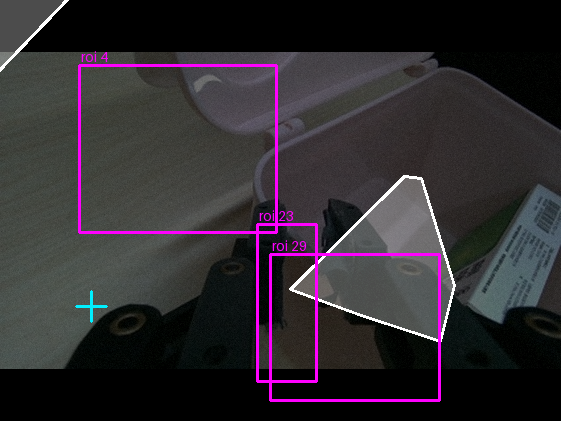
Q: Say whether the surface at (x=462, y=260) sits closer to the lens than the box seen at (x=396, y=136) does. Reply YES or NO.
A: YES
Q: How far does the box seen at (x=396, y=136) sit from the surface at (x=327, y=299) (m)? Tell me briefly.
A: Roughly 0.206 m in a straight line.
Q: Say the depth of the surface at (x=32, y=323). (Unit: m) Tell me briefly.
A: About 0.180 m.
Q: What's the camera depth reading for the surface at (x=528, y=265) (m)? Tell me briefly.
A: 0.166 m.
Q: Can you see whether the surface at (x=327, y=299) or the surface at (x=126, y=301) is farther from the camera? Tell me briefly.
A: The surface at (x=126, y=301) sits farther back.
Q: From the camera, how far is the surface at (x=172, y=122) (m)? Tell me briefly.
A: The surface at (x=172, y=122) sits about 0.303 m away.
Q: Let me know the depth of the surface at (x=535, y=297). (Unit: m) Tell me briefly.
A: Maybe 0.154 m.
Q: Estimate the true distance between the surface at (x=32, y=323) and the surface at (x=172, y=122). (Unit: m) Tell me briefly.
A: It comes to 0.210 m.
